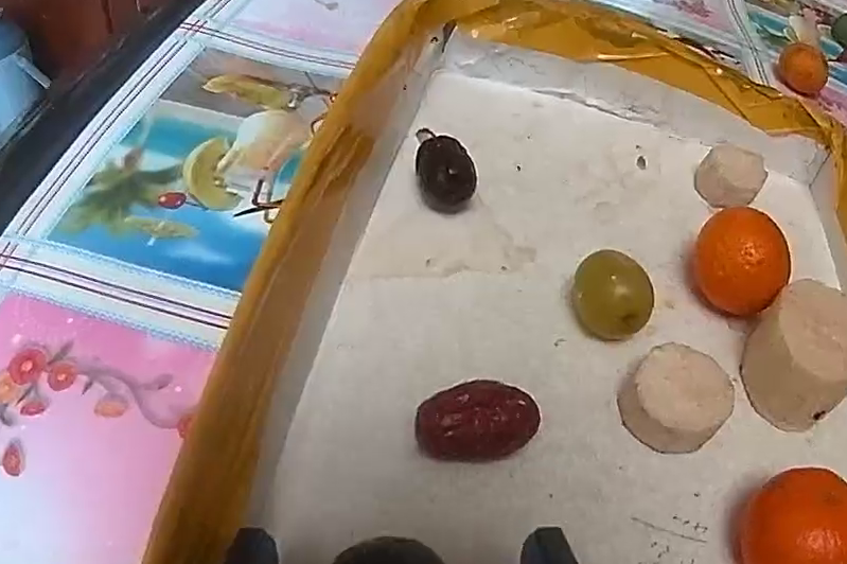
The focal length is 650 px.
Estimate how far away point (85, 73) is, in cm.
23.7
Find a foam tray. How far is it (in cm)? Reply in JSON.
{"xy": [287, 242], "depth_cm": 13.6}
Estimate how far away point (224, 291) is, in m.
0.184
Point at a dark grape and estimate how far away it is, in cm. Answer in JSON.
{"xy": [445, 172], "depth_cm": 19.2}
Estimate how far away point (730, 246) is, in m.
0.175
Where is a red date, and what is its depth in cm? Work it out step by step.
Position in the image: (475, 420)
Opposite edges: (415, 421), (540, 421)
Apparent span = 540 - 415 = 125 px
Real span ~ 3.0 cm
Distance from the camera = focal length * real span / apparent span = 650 * 3.0 / 125 = 15.6 cm
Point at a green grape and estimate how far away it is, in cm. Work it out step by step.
Position in the image: (611, 294)
Opposite edges: (578, 264), (642, 328)
Apparent span = sqrt((642 - 578)**2 + (328 - 264)**2) = 91 px
Real span ~ 2.5 cm
Distance from the camera = focal length * real span / apparent span = 650 * 2.5 / 91 = 17.9 cm
